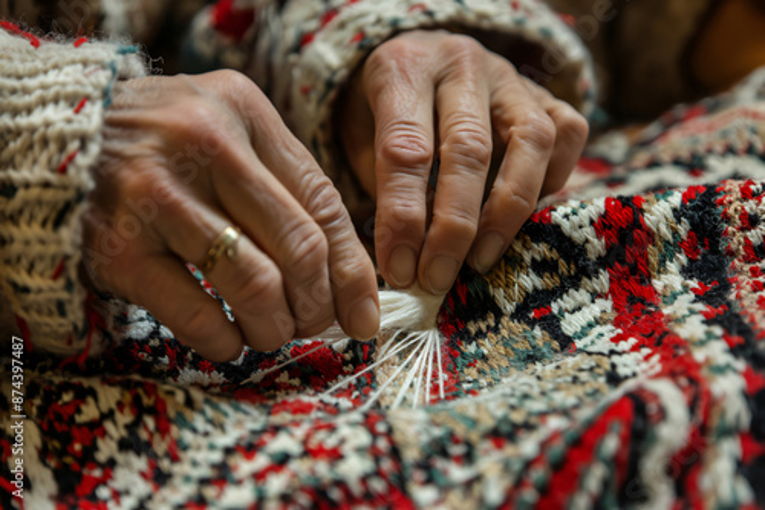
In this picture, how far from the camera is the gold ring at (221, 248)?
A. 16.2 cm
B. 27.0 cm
B.
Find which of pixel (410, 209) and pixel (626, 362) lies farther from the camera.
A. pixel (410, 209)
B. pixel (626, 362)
A.
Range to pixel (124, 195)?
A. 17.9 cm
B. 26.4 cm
B.
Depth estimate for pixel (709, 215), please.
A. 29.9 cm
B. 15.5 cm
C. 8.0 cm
A.
